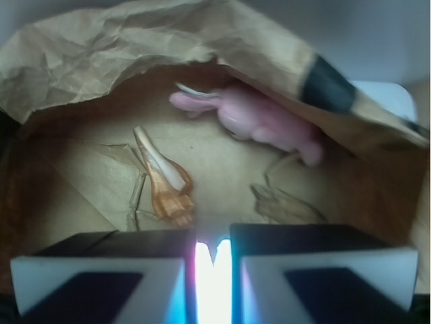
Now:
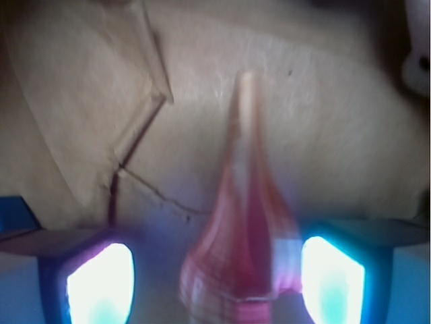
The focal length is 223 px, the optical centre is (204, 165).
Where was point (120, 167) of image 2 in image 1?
[136, 209]
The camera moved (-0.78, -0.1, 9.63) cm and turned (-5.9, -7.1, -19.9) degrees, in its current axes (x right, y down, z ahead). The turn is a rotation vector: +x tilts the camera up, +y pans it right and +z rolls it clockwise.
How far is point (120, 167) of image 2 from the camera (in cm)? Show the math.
In image 1: (136, 209)
Lens distortion: small
Corrected for the turn = (136, 209) rotated by (5.9, 7.1, 19.9) degrees = (159, 165)
Disparity in x = 159 - 120 = 39 px
Pixels from centre = 159 - 204 = -45 px
Depth = (focal length * move right - pixels from centre * move ahead) / disparity = (223 * (-0.78) - (-45) * 9.63) / 39 = (-173.94 - (-433.35)) / 39 = 259.41 / 39 = 6.7 cm
